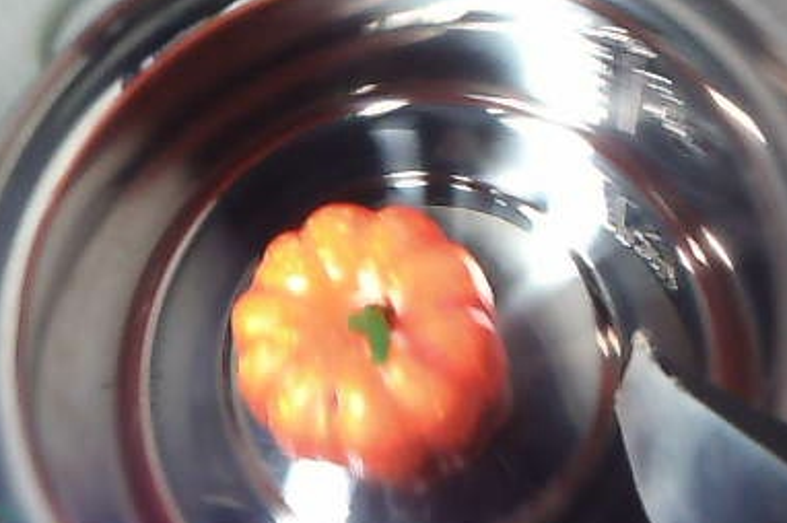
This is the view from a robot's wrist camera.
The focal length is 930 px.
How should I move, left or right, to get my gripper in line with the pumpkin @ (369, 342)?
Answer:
Right
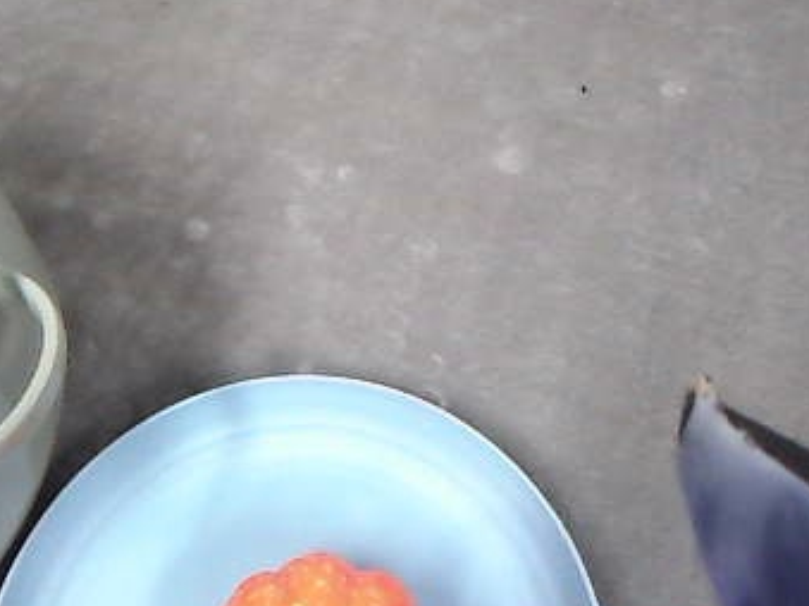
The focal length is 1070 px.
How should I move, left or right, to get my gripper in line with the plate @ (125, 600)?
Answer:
Left
